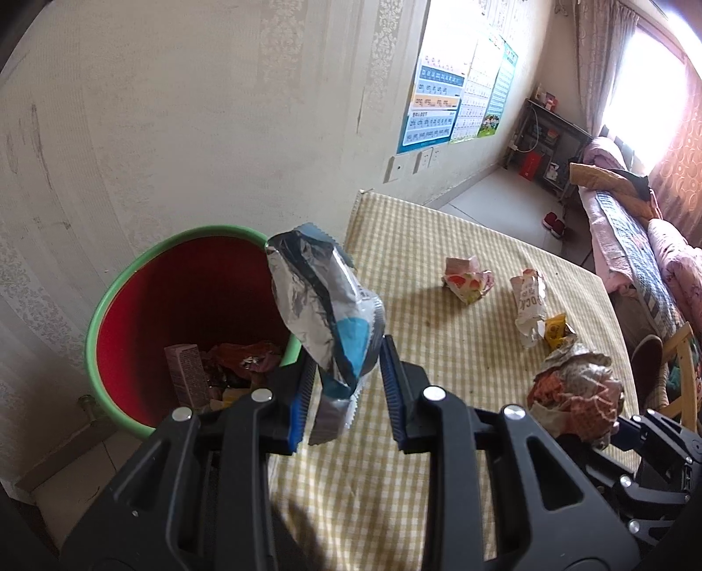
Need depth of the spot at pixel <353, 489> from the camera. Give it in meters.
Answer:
0.164 meters
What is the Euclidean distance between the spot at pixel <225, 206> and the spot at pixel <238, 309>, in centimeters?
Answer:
19.5 centimeters
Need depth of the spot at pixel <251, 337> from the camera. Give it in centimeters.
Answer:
40.5 centimeters
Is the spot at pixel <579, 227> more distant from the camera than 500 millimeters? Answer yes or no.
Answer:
yes
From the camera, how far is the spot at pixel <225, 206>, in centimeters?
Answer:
43.3 centimeters
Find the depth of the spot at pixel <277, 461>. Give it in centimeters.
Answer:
16.5 centimeters
